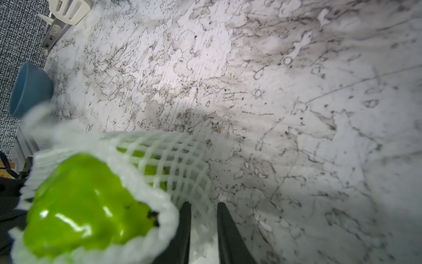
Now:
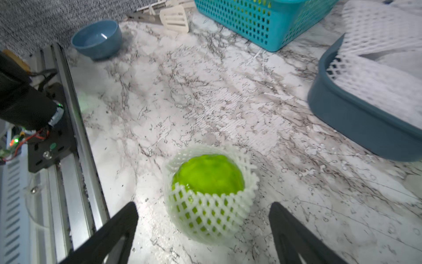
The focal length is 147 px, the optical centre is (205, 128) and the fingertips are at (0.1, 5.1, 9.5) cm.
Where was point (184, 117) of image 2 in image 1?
[120, 105]
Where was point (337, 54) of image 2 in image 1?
out of view
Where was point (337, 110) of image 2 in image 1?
out of view
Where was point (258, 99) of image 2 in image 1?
[184, 8]
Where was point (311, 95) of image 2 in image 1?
out of view
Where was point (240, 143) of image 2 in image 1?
[185, 85]
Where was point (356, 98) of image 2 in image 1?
out of view
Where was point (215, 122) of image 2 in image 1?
[149, 84]
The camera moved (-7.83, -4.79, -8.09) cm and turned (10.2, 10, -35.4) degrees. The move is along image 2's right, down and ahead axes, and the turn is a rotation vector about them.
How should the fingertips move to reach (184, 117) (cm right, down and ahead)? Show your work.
Same point in image 1: (120, 105)
Lens distortion: small
With the camera's turn undone = (120, 105) rotated by (-10.2, -10, 35.4) degrees = (113, 73)
Disparity in x = 113 - 184 = -71 px
Pixels from centre = 113 - 205 = -92 px
Depth = (focal length × move right - pixels from centre × move ahead) / disparity = (147 × (-7.83) - (-92) × (-8.09)) / (-71) = (-1151.01 - 744.28) / (-71) = -1895.29 / (-71) = 26.7 cm
Right of the camera = (x - centre x) × depth / focal length = (184 - 205) × 26.7 / 147 = -3.8 cm
Down from the camera = (y - centre y) × depth / focal length = (117 - 128) × 26.7 / 147 = -2.0 cm
From the fingertips = (right, down, depth) - fingertips = (-3.8, -2.0, 26.7) - (0.1, 5.1, 9.5) = (-3.9, -7.1, 17.2) cm
Between the fingers? no
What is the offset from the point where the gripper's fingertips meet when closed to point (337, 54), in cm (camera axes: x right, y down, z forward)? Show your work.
Same point in image 1: out of view, so can't triangulate
Depth by eye ≈ 21.0 cm
Right of the camera ≈ 18.8 cm
Down from the camera ≈ -9.8 cm
From the fingertips = (right, down, depth) - fingertips = (18.8, -9.8, 21.0) - (0.1, 5.1, 9.5) = (18.7, -14.9, 11.5) cm
Between the fingers? no
